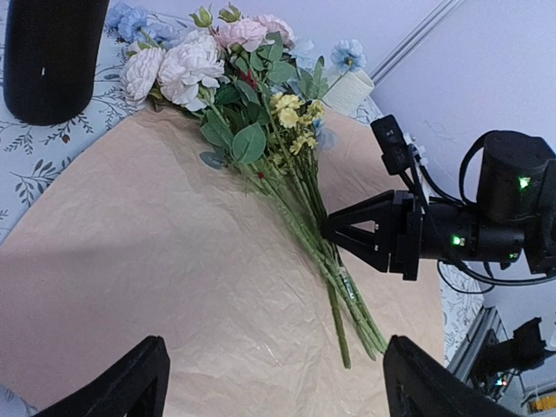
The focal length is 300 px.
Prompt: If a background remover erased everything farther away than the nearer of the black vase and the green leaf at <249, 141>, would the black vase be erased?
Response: No.

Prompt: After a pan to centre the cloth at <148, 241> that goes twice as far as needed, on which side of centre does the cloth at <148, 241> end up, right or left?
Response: Right.

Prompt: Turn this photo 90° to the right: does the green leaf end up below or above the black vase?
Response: Below.

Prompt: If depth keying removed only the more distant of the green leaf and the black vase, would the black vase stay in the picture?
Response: Yes.

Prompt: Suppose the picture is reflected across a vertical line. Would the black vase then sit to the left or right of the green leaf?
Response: Right.

